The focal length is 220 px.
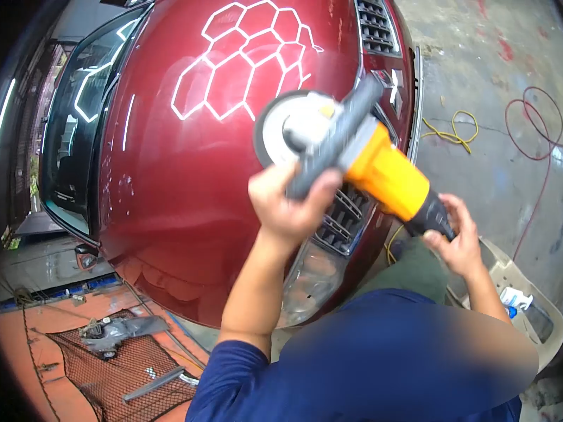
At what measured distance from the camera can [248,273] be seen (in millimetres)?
315

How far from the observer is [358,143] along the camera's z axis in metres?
0.241

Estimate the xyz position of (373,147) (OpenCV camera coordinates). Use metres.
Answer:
(0.112, -0.080, 0.244)

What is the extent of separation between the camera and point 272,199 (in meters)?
0.225

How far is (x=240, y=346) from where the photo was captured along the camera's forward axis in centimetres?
29.9

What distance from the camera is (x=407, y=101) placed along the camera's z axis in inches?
18.09

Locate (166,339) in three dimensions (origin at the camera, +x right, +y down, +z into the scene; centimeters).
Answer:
(-96.3, 100.5, 133.7)

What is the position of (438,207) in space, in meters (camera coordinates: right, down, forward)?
(0.237, -0.007, 0.267)

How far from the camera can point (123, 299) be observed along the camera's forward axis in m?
1.641

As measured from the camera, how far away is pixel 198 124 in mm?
423

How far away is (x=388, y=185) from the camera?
0.258 m

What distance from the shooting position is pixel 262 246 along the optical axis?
0.291 metres
